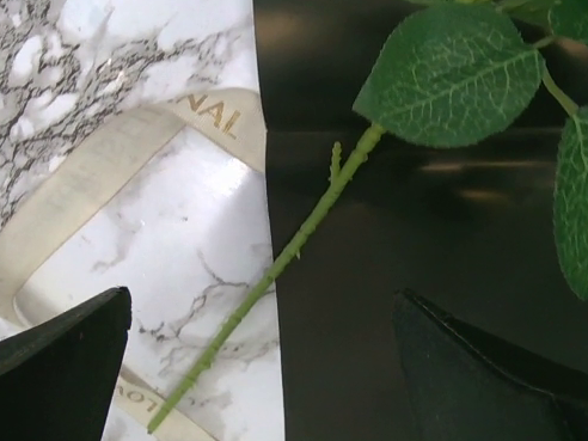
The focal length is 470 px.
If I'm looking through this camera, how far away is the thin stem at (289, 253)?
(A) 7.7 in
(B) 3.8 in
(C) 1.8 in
A
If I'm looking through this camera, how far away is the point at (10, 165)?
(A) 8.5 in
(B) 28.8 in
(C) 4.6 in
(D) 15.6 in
A
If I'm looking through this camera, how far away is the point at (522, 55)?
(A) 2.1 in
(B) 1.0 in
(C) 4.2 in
C
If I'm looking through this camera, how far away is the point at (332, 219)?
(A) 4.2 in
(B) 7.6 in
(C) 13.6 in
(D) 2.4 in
B
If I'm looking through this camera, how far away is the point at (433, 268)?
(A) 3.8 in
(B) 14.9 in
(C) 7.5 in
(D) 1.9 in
C
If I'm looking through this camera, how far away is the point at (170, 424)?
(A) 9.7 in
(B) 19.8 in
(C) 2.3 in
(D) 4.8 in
A
